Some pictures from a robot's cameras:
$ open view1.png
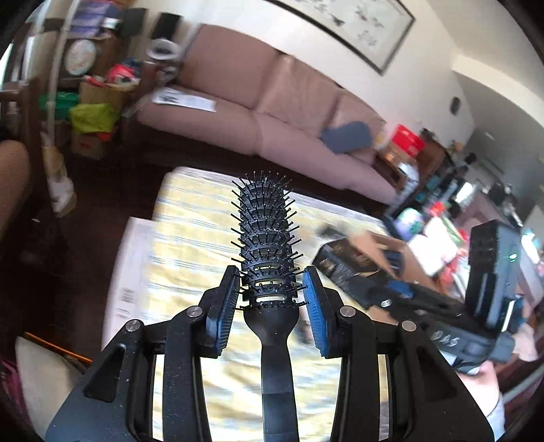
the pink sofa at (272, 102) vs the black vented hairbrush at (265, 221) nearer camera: The black vented hairbrush
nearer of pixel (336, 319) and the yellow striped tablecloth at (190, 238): Pixel (336, 319)
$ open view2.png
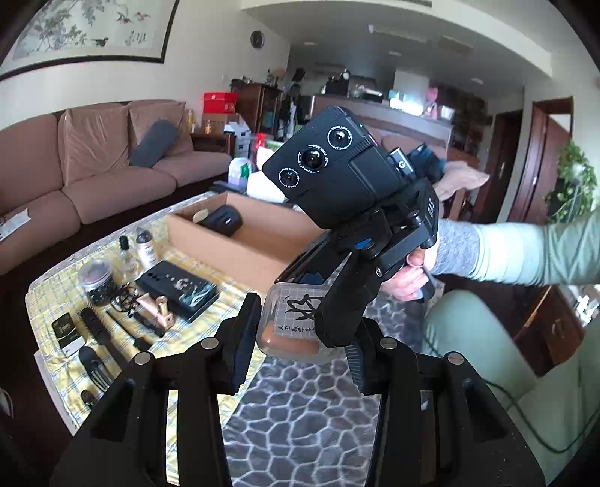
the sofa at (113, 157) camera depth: 109.6 centimeters
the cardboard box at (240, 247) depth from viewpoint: 42.3 centimeters
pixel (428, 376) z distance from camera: 6.0 centimeters
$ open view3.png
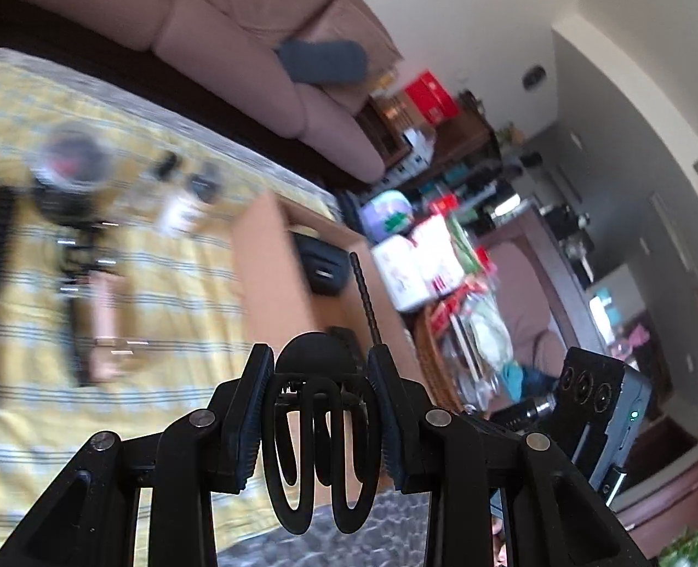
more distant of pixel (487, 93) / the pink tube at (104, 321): Pixel (487, 93)
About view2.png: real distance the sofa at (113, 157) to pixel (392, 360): 173.2 centimeters
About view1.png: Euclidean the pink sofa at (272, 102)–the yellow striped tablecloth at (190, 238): 124.3 centimeters
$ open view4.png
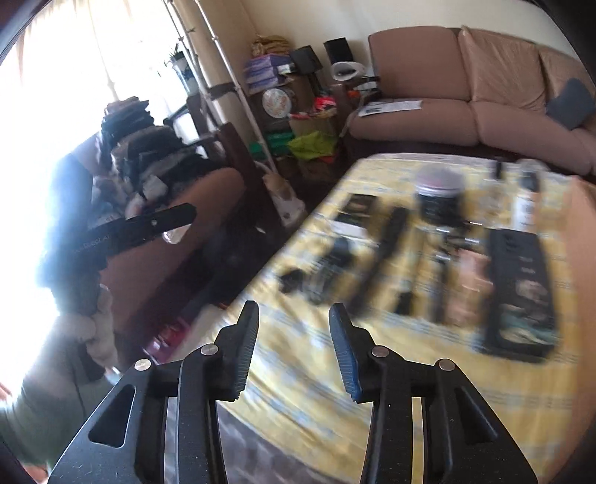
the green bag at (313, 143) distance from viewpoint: 117.8 centimeters
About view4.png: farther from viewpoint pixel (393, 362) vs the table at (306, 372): The table at (306, 372)
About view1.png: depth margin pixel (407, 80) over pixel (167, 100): 83.9 centimeters
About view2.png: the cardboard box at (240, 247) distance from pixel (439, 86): 507.7 centimeters
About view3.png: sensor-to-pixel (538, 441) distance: 6.7 centimeters
